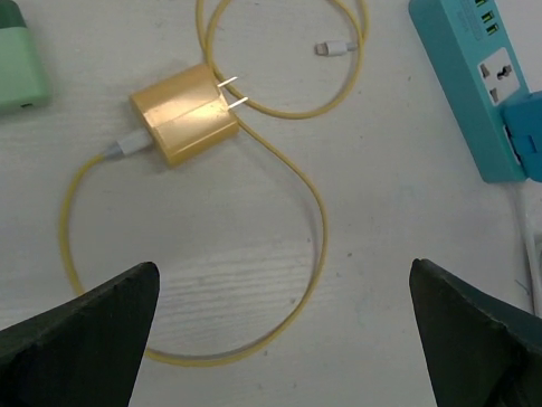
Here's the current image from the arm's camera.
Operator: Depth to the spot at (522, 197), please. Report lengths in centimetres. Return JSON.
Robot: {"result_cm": 35}
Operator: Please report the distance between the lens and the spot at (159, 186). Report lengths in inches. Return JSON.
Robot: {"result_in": 10}
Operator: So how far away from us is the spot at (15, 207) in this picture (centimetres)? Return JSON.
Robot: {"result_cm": 22}
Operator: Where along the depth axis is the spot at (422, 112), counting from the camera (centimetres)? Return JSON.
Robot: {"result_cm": 31}
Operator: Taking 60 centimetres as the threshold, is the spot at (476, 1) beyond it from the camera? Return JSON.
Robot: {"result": false}
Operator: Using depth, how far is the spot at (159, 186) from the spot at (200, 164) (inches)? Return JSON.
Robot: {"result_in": 1}
